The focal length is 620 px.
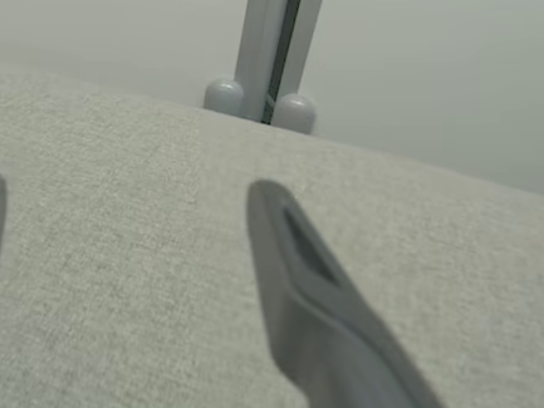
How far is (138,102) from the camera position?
32.2 centimetres

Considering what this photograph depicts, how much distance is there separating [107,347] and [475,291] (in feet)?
0.439

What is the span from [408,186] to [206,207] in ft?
0.330

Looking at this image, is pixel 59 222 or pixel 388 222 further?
pixel 388 222

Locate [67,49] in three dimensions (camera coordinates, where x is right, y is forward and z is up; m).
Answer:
(-0.216, 0.621, 0.166)

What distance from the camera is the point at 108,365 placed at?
0.176m

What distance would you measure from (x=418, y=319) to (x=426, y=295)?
0.048 feet

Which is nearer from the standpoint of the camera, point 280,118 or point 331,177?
point 331,177

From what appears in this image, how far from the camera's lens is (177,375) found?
0.589 ft

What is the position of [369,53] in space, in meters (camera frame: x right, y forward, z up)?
(0.084, 0.570, 0.135)

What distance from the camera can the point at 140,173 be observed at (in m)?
0.260

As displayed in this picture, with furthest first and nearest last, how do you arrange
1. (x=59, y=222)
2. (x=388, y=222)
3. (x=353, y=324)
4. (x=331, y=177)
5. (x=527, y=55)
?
(x=527, y=55)
(x=331, y=177)
(x=388, y=222)
(x=59, y=222)
(x=353, y=324)

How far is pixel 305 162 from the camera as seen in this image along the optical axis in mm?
300

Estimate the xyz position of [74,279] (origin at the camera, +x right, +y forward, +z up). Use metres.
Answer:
(-0.065, 0.199, -0.025)

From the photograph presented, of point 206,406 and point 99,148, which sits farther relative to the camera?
point 99,148

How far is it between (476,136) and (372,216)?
358 millimetres

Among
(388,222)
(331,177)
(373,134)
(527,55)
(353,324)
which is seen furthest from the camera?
(373,134)

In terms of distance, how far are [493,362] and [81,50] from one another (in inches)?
20.90

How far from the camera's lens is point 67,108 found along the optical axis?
29.9 cm

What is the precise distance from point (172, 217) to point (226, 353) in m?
0.067

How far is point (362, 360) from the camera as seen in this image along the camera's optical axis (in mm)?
78

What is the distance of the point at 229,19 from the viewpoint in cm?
57.4

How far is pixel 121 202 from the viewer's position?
24.0 cm
